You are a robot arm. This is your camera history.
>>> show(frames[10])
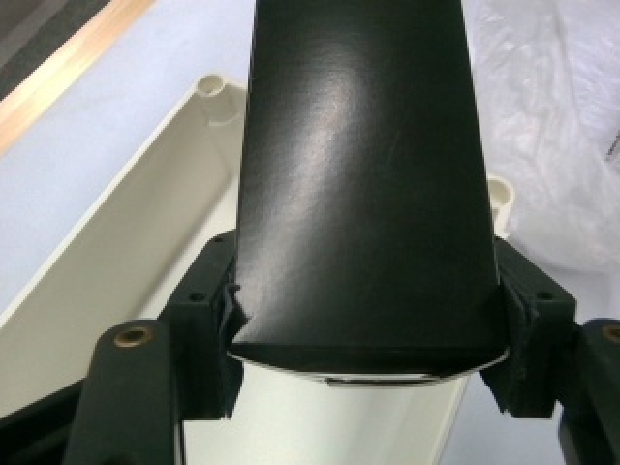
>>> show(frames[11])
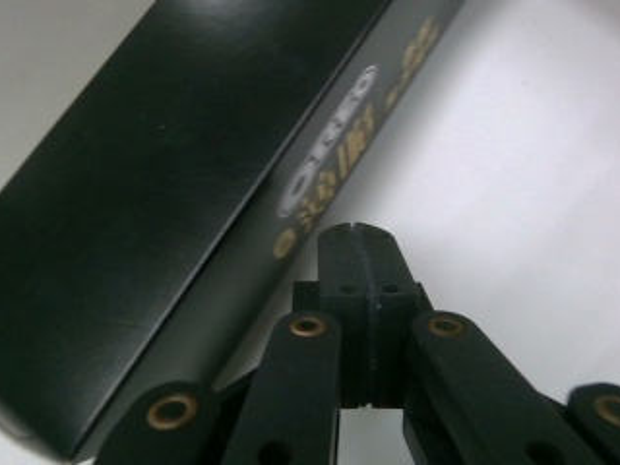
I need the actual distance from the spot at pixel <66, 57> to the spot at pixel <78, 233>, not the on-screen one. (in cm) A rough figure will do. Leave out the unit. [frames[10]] 28
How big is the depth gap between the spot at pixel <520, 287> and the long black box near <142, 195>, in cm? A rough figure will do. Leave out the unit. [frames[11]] 4
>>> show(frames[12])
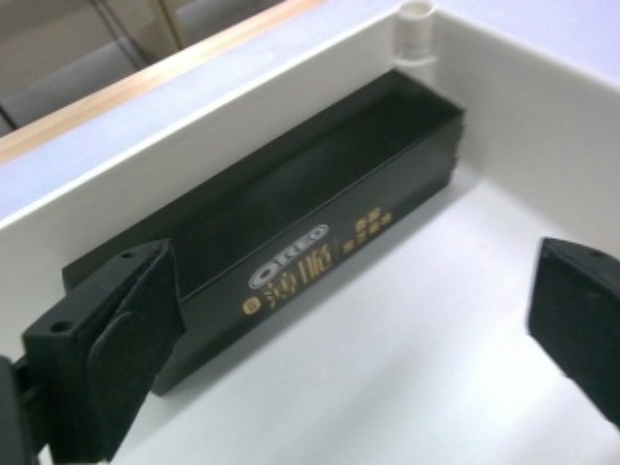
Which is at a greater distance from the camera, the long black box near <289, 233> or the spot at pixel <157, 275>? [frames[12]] long black box near <289, 233>
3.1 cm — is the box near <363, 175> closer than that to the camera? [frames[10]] no
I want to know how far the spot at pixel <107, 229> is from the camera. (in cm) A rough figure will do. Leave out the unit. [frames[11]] 8
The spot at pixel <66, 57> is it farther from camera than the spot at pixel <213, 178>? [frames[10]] yes
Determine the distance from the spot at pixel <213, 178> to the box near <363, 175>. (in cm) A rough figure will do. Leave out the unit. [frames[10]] 23
